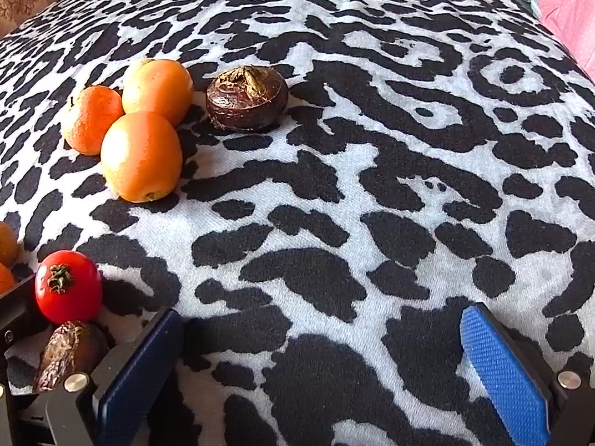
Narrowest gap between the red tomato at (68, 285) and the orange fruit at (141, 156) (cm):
3.2
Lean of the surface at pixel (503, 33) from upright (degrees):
90
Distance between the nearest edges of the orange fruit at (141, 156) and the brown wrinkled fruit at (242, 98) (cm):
2.4
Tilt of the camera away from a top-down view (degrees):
32
